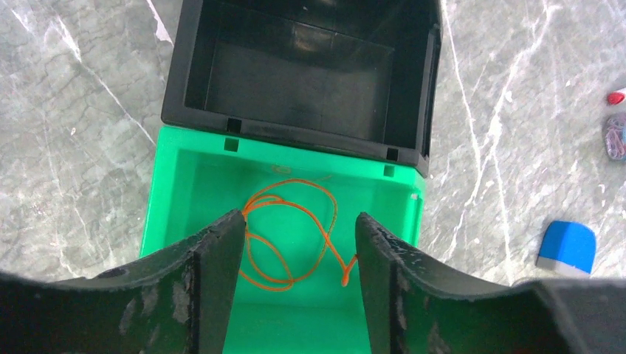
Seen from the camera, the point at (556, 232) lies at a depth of 30 centimetres.
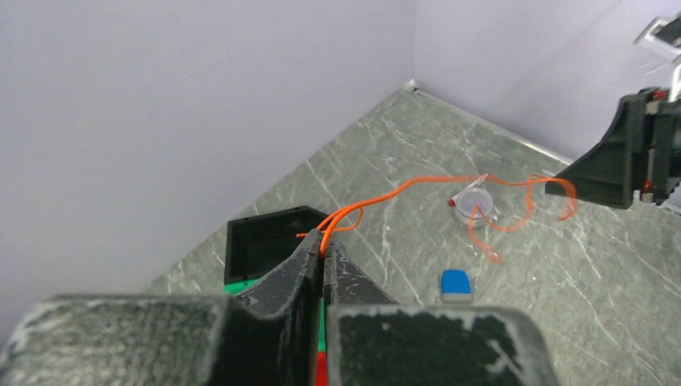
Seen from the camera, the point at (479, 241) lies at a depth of 61 centimetres.
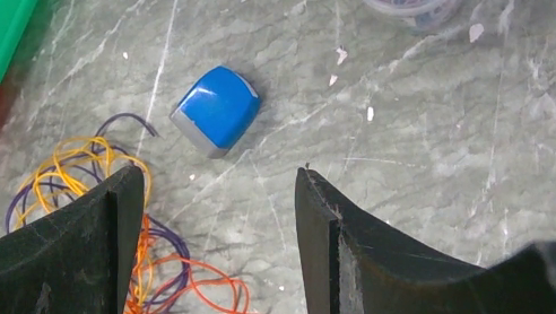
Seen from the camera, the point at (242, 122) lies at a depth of 31 centimetres.
